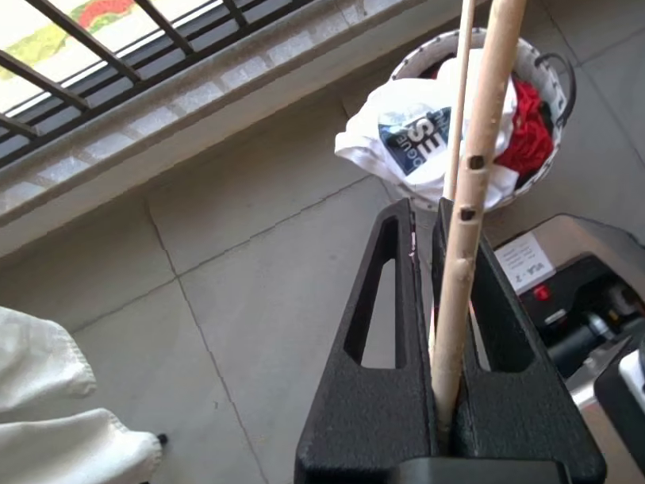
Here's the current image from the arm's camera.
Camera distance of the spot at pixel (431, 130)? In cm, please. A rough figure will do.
90 centimetres
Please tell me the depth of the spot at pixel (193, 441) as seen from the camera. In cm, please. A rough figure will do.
136 centimetres
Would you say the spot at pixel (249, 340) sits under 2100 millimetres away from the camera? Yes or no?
yes
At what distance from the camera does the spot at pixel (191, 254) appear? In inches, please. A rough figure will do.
55 inches
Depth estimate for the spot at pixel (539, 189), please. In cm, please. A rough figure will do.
123 centimetres
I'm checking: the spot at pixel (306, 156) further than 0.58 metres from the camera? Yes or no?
yes
